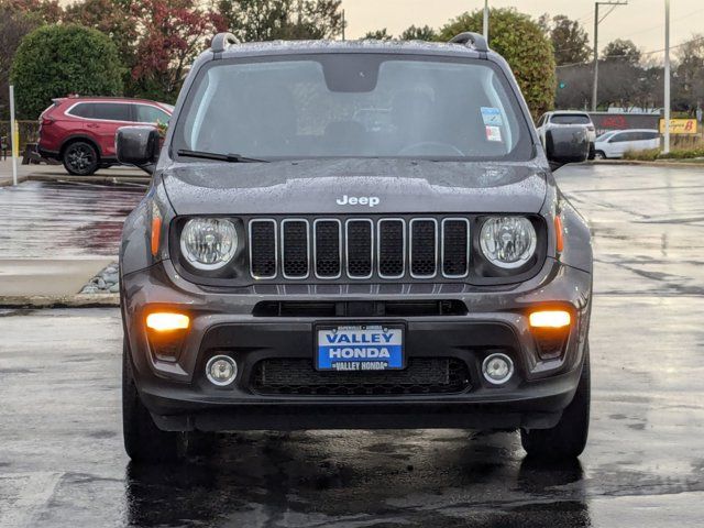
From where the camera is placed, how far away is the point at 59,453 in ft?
21.5

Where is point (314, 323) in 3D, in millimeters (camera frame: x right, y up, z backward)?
(-143, -226, -5531)

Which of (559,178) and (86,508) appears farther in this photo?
(559,178)

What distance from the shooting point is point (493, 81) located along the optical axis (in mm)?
7195

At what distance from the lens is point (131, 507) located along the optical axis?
567cm

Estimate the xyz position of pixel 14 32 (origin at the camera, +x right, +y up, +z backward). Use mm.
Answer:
(-12817, 8803, -55844)

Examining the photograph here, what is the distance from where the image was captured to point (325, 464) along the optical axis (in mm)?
6371

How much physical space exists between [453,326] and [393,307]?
0.25 meters

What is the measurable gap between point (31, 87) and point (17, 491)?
3993cm

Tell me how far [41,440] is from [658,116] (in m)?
74.1

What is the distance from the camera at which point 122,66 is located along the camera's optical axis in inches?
2082

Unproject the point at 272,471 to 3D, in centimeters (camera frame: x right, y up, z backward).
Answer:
(-34, -88, -625)

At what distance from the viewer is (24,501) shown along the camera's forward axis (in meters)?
5.77

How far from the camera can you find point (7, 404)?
7.73 metres

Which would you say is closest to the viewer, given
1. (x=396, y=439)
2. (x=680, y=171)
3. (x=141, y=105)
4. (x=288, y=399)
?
(x=288, y=399)

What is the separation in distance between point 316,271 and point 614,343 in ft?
15.0

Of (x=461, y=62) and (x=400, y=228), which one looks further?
(x=461, y=62)

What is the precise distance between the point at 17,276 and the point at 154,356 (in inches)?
328

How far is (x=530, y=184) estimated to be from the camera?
238 inches

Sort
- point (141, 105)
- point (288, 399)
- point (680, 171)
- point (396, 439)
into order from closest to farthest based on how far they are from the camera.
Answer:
point (288, 399)
point (396, 439)
point (141, 105)
point (680, 171)

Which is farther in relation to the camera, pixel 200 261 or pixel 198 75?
pixel 198 75

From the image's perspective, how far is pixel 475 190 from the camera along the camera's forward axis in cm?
584

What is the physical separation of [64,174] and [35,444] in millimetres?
27329
